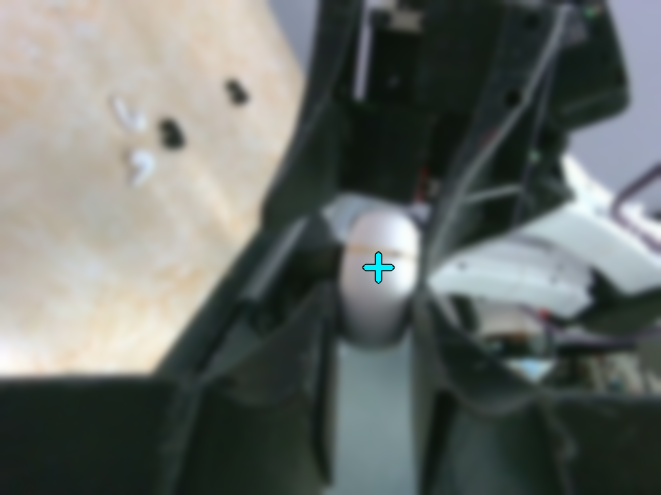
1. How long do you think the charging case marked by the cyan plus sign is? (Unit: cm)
4 cm
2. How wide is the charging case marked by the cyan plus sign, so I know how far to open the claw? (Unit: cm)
2 cm
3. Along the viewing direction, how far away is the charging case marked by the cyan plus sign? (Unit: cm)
13 cm
